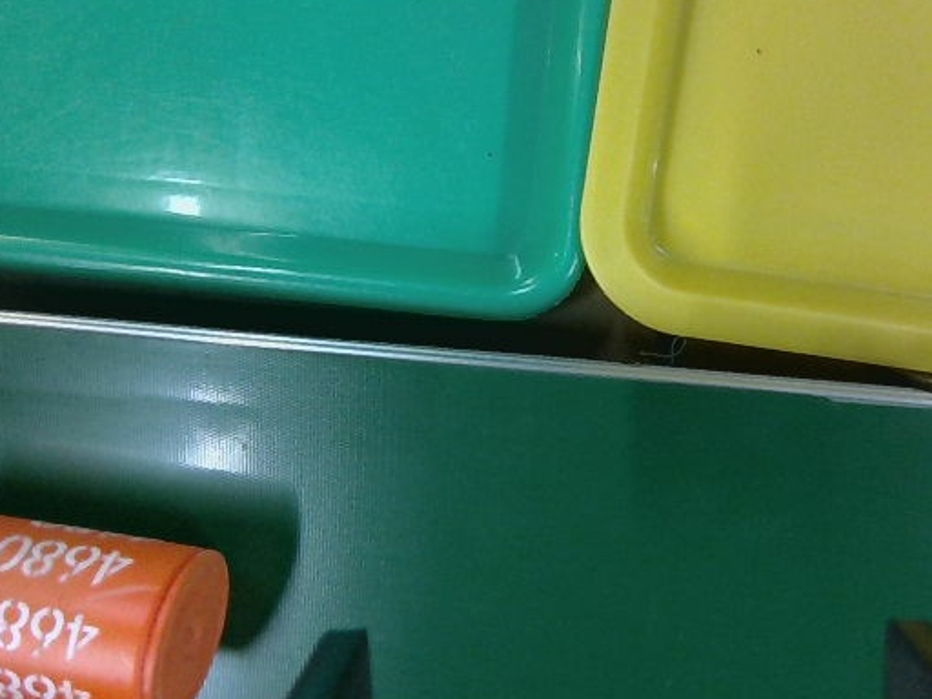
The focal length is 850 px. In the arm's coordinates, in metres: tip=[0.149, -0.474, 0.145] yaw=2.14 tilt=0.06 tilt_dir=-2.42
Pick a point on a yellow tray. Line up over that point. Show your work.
Yellow tray: at (865, 142)
Where the gripper would land: (604, 529)
Gap right in the image ≈ 0.095 m
Gap up in the image ≈ 0.117 m
Image right, in the arm's axes = (cos(yaw), sin(yaw)) = (cos(2.14), sin(2.14)) = (-0.539, 0.842)
Image up, in the arm's axes = (-sin(yaw), cos(yaw)) = (-0.842, -0.539)
Move = gap right · image right + gap up · image up = 0.095 · (-0.539, 0.842) + 0.117 · (-0.842, -0.539) = (-0.150, 0.017) m
New position = tip + move = (0.149, -0.474) + (-0.150, 0.017) = (-0.001, -0.457) m
Length of the move = √((-0.150)² + 0.017²) = 0.151 m
Lined up to begin with (within 0.02 m)? 0.151 ≥ 0.02, so no
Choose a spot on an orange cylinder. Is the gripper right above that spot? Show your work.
Orange cylinder: at (95, 621)
Where the gripper would land: (604, 529)
Gap right in the image ≈ -0.125 m
Gap up in the image ≈ -0.010 m
Image right, in the arm's axes = (cos(yaw), sin(yaw)) = (cos(2.14), sin(2.14)) = (-0.539, 0.842)
Image up, in the arm's axes = (-sin(yaw), cos(yaw)) = (-0.842, -0.539)
Move = gap right · image right + gap up · image up = -0.125 · (-0.539, 0.842) + (-0.010) · (-0.842, -0.539) = (0.076, -0.100) m
New position = tip + move = (0.149, -0.474) + (0.076, -0.100) = (0.225, -0.574) m
Length of the move = √(0.076² + (-0.100)²) = 0.126 m
Lined up (within 0.02 m)? 0.126 ≥ 0.02, so no
